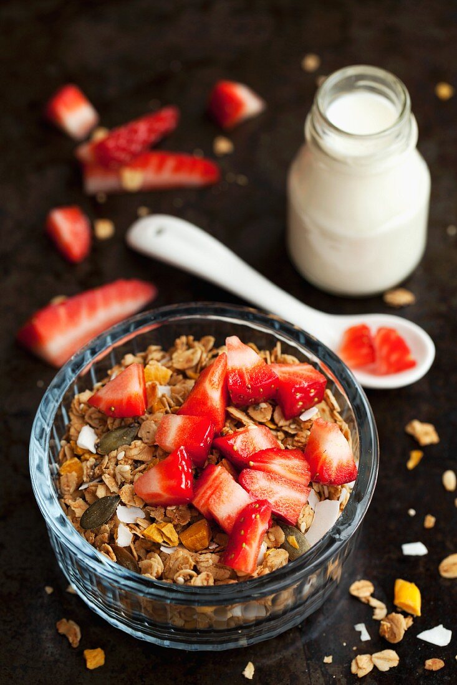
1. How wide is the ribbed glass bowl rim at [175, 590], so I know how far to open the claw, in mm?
About 117 millimetres across.
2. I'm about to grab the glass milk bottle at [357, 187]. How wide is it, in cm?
About 5.4 centimetres.
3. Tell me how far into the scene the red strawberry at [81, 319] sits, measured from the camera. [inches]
21.9 inches.
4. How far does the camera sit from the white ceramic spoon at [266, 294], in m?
That's 0.547 metres.
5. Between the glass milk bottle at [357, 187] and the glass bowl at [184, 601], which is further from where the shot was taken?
The glass milk bottle is the more distant one.
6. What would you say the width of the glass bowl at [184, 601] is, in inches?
About 4.7 inches, judging by the image.
